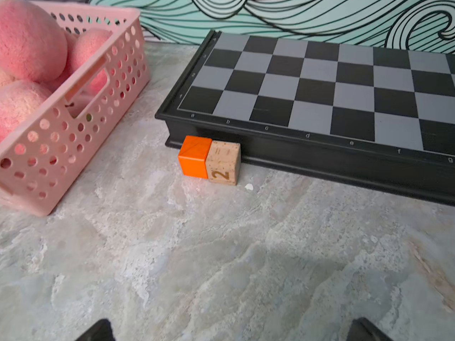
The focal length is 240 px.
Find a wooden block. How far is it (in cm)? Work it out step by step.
Pixel: (223, 160)
Edge pixels: (205, 160), (239, 164)
Size in pixels = √((239 − 205)² + (164 − 160)²) = 34 px
Physical size ≈ 3.3 cm
Depth = focal length × physical size / size in pixels = 240 × 3.3 / 34 = 23.3 cm
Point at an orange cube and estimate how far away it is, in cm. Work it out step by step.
Pixel: (195, 149)
Edge pixels: (178, 154), (206, 158)
Size in pixels = √((206 − 178)² + (158 − 154)²) = 28 px
Physical size ≈ 2.9 cm
Depth = focal length × physical size / size in pixels = 240 × 2.9 / 28 = 24.9 cm
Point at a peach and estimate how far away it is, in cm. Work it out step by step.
Pixel: (21, 36)
Edge pixels: (6, 72), (38, 7)
Size in pixels = √((38 − 6)² + (72 − 7)²) = 72 px
Physical size ≈ 7.3 cm
Depth = focal length × physical size / size in pixels = 240 × 7.3 / 72 = 24.3 cm
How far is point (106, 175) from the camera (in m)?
0.268
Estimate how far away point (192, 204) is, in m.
0.241
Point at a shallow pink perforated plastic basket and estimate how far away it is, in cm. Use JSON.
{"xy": [24, 177], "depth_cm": 20.5}
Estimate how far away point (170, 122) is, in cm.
25.7
